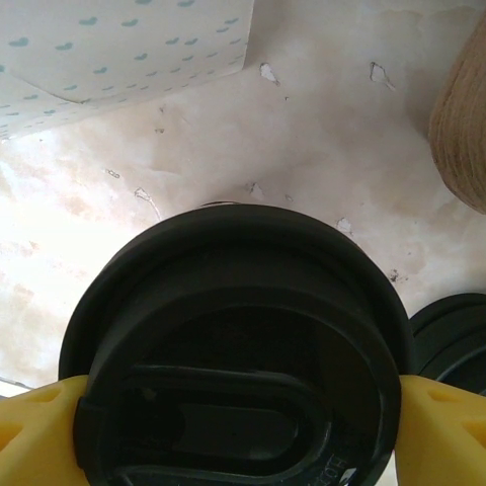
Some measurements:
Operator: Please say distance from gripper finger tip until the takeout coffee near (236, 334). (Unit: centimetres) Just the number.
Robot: 2.0
